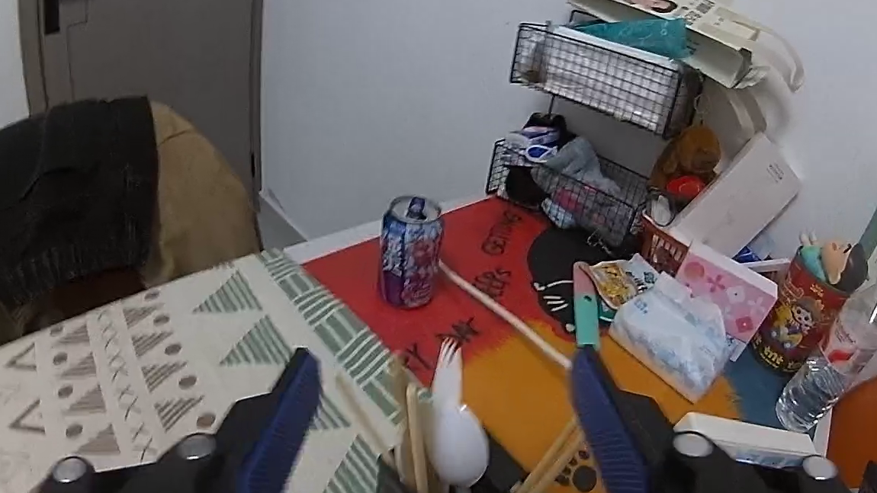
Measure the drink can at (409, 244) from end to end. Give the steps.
Actual size ≈ 12.0 cm
Endpoints: (402, 306), (416, 197)
Apparent size = √((416 − 402)² + (306 − 197)²) = 110 px
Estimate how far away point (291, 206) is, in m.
1.74
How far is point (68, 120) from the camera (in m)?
0.44
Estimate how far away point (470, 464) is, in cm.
21.9
